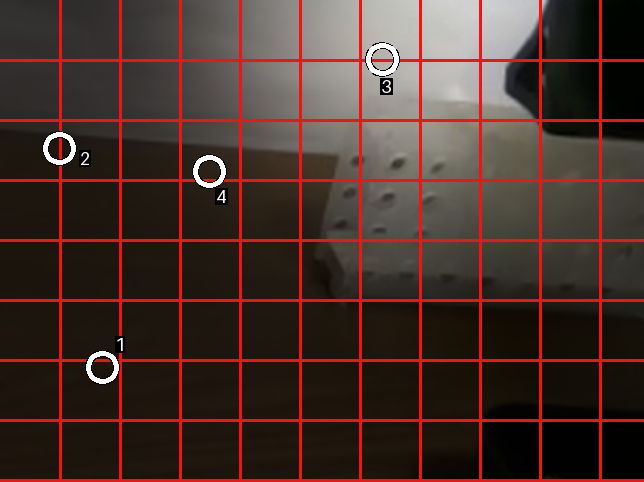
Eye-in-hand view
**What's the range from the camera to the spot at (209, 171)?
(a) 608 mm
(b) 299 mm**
(a)

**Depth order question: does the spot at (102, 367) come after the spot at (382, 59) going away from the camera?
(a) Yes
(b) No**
(b)

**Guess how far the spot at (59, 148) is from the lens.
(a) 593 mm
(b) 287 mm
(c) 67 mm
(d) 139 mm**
(a)

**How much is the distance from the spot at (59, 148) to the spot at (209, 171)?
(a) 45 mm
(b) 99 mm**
(b)

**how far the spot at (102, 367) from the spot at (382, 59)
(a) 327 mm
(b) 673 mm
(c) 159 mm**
(a)

